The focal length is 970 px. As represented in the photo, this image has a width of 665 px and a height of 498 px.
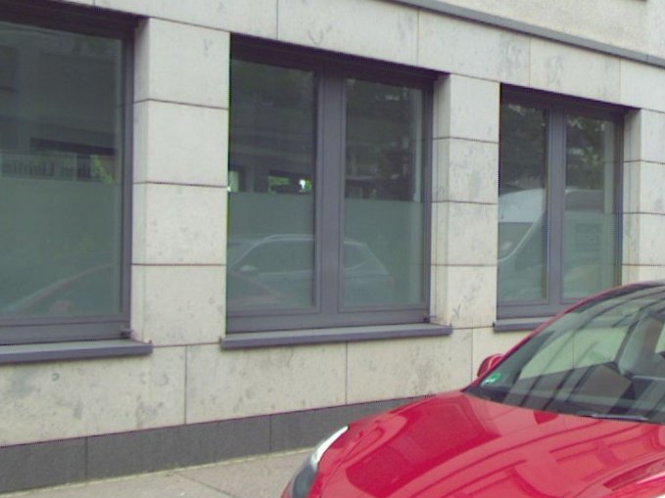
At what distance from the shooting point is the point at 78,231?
6051mm

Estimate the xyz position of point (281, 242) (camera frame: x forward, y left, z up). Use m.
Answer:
(7.08, 0.37, 0.05)

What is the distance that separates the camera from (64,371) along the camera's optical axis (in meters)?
5.78

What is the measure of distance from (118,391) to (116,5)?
2.27 m

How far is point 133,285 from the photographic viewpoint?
6223 millimetres

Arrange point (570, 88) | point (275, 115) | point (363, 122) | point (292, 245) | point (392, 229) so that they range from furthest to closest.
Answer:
point (363, 122)
point (275, 115)
point (570, 88)
point (392, 229)
point (292, 245)

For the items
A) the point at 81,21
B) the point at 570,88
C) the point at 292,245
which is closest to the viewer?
the point at 81,21

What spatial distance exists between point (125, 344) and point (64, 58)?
3538 millimetres

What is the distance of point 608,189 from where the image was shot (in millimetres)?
9800

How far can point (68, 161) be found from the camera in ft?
19.7

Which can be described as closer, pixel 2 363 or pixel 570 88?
pixel 2 363

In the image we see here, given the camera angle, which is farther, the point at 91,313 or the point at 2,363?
the point at 91,313

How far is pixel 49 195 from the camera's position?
233 inches

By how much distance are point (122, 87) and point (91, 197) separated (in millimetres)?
705

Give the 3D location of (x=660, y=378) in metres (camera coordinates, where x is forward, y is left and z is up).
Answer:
(5.14, -1.76, -0.67)

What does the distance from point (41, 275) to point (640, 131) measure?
6.16 m

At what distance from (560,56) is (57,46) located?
434 centimetres

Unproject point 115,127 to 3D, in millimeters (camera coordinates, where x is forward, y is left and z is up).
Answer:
(6241, 1377, 743)

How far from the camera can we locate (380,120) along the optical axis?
12240 mm

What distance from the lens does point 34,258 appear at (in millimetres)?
5918

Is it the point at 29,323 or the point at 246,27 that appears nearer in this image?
the point at 29,323

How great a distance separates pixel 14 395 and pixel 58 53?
148 inches

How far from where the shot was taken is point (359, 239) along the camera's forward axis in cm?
757
